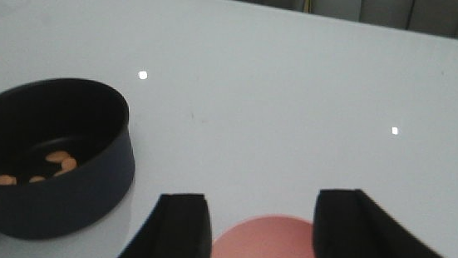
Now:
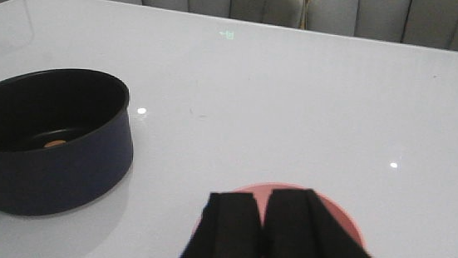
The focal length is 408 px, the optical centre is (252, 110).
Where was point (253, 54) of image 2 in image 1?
[255, 43]
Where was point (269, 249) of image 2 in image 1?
on the gripper
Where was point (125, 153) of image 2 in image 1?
[127, 171]
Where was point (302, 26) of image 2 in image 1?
[306, 2]
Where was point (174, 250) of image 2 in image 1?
out of view
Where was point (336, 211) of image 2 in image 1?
hidden
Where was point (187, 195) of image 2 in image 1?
hidden
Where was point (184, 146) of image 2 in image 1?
[186, 155]
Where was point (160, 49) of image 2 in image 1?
[159, 38]
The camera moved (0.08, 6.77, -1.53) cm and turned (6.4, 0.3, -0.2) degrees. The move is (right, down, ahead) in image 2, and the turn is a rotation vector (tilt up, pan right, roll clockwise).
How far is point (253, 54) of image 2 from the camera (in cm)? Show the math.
In image 1: (255, 43)
Lens distortion: small
Without the rotation = (255, 43) rotated by (-6.4, -0.3, 0.2) degrees = (253, 89)
Disparity in y = 89 - 54 = 35 px
Pixels from centre = 89 - 110 = -21 px
Depth = (focal length * move down - pixels from centre * move ahead) / disparity = (408 * 6.77 - (-21) * (-1.53)) / 35 = (2762.16 - 32.13) / 35 = 2730.03 / 35 = 78.0 cm
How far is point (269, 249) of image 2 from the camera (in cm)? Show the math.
In image 1: it moves with the camera, so can't triangulate
Depth: about 9.2 cm
